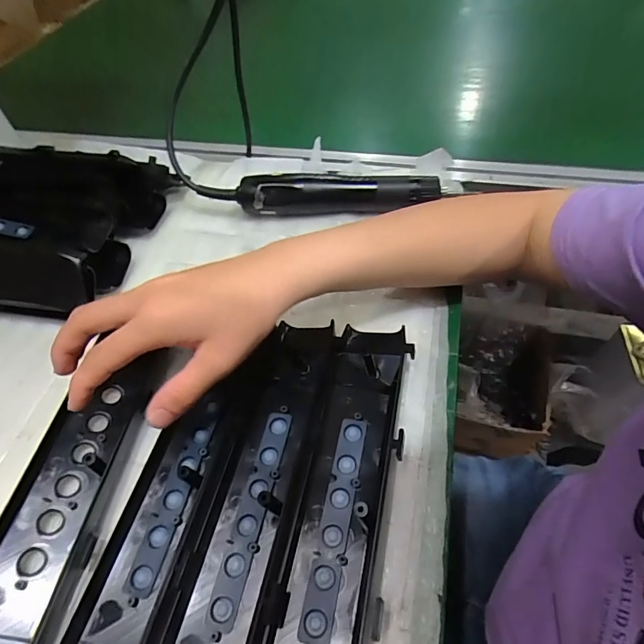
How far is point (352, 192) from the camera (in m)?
0.417
